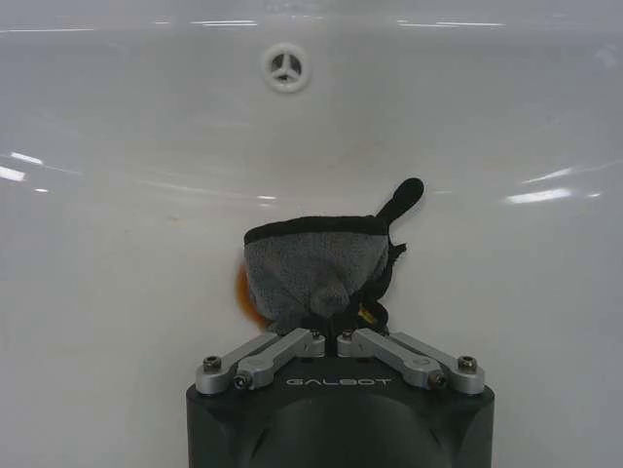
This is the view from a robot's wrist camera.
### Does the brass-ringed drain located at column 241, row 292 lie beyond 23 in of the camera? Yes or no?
No.

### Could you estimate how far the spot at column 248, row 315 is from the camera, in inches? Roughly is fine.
Close to 10 in.

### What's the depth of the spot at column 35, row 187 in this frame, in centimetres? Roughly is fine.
Estimated at 25 cm.

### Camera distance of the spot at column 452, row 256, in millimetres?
Estimated at 244 mm.

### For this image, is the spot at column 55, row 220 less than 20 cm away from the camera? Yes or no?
No.

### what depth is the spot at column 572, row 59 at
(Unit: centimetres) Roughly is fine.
20 cm.

